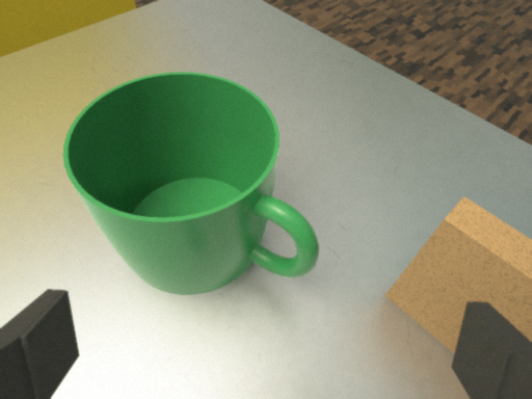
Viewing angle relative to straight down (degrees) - 37°
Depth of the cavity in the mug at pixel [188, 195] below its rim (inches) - 3 inches
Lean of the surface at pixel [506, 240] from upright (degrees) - 90°
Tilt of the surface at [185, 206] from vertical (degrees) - 90°
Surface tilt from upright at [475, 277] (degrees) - 0°
